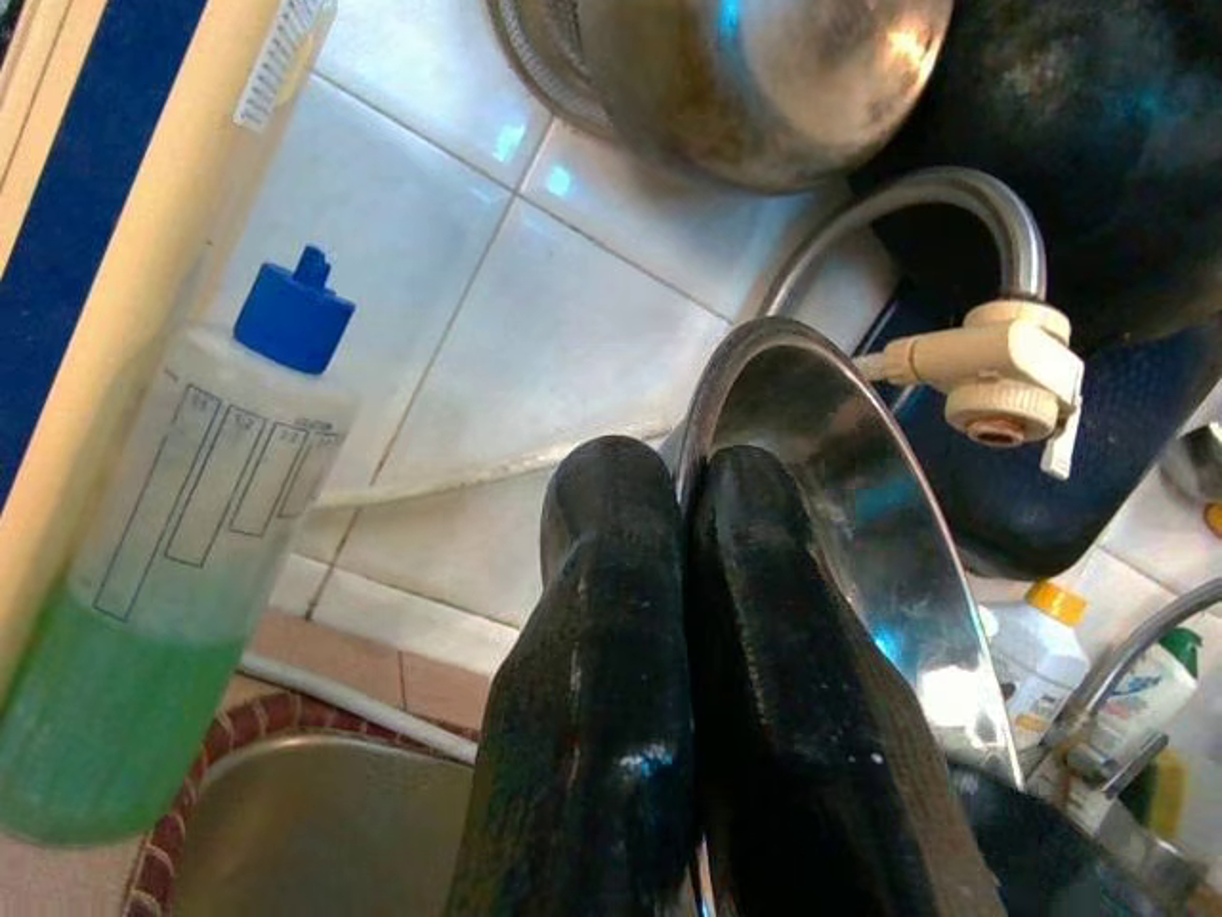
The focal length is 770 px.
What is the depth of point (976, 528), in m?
0.548
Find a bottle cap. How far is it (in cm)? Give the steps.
Pixel: (298, 314)
Endpoints: (272, 360), (325, 254)
Apparent span = √((325 − 272)² + (360 − 254)²) = 119 px
Actual span ≈ 3.8 cm
Distance = focal length × actual span ÷ apparent span = 770 × 3.8 ÷ 119 = 24.6 cm
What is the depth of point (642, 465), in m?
0.097
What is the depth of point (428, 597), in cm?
46.7
